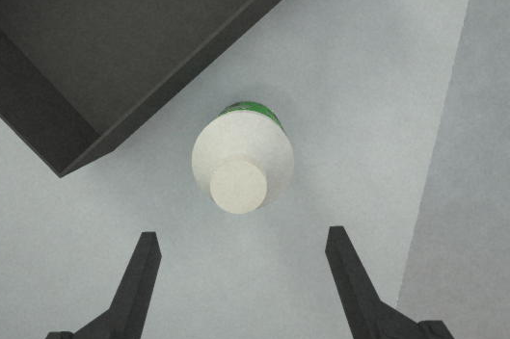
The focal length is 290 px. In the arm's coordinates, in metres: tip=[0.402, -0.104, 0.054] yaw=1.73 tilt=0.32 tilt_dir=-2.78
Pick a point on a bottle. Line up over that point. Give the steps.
Bottle: at (240, 169)
Where the gripper would land: (246, 201)
Error right in the image ≈ -0.001 m
Error up in the image ≈ 0.026 m
Image right, in the arm's axes = (cos(yaw), sin(yaw)) = (cos(1.73), sin(1.73)) = (-0.159, 0.987)
Image up, in the arm's axes = (-sin(yaw), cos(yaw)) = (-0.987, -0.159)
Move = error right × image right + error up × image up = -0.001 × (-0.159, 0.987) + 0.026 × (-0.987, -0.159) = (-0.026, -0.005) m
Goal = tip + move = (0.402, -0.104) + (-0.026, -0.005) = (0.376, -0.109) m
Distance to move = √((-0.026)² + (-0.005)²) = 0.026 m
Already lined up (within 0.02 m)? 0.026 ≥ 0.02, so no
